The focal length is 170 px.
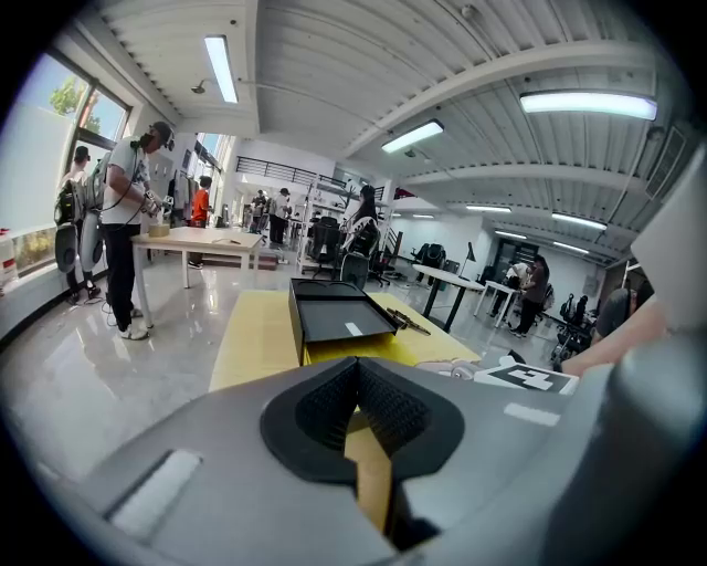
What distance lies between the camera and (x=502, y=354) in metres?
9.092

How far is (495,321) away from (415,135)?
62.236 feet

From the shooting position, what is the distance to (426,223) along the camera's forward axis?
24.870m

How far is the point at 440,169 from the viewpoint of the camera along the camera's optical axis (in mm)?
15274

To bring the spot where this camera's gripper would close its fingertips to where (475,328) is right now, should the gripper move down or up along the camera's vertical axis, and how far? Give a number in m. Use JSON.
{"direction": "down", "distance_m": 4.187}

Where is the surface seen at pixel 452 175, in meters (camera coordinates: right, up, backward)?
(9.699, 11.072, -14.718)

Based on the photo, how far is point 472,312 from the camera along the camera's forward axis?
1603.4cm

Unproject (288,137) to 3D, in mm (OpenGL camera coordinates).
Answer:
(-7144, 14061, -12787)

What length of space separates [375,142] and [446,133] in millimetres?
6572

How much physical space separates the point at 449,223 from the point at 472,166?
11423 mm

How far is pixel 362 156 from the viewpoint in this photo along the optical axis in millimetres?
16046

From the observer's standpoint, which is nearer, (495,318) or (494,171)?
(494,171)

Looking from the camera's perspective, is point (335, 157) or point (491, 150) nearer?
point (491, 150)

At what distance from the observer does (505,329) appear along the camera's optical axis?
43.022 ft

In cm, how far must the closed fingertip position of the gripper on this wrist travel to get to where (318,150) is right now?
2052.5

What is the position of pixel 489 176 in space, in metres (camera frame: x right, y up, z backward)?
(12.152, 9.726, -11.861)

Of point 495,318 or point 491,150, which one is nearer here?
point 491,150

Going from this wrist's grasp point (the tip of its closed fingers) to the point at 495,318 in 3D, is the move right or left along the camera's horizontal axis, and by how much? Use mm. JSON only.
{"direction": "right", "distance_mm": 15042}

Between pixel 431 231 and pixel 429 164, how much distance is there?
37.869ft

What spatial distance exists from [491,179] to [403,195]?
43.796ft

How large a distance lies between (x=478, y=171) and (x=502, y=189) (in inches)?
202.19

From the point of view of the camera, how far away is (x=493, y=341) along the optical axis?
10738 millimetres

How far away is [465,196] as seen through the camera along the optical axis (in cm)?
1934.5

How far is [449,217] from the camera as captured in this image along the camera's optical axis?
23.561 m

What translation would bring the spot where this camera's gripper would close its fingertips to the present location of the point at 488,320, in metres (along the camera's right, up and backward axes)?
(13.419, -4.244, -14.647)
